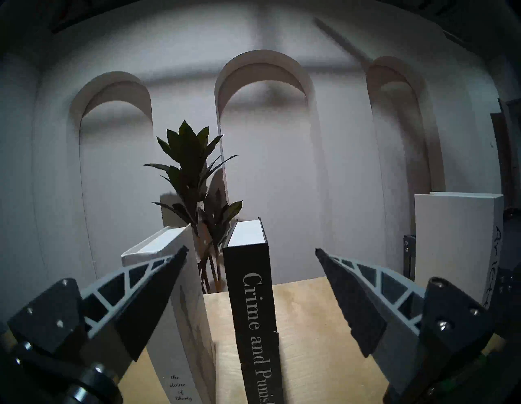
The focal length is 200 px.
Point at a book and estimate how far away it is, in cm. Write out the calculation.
Pixel: (245, 250)
Edges: (232, 314), (274, 310)
Apparent span = sqrt((274 - 232)^2 + (314 - 310)^2) = 42 px
True span: about 3.8 cm
Distance from the camera = focal length * true span / apparent span = 200 * 3.8 / 42 = 18.1 cm
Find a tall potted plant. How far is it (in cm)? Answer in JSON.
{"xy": [188, 149], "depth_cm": 115.0}
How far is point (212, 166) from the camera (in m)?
1.343
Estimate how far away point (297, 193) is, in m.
1.714
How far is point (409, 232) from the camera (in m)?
1.813
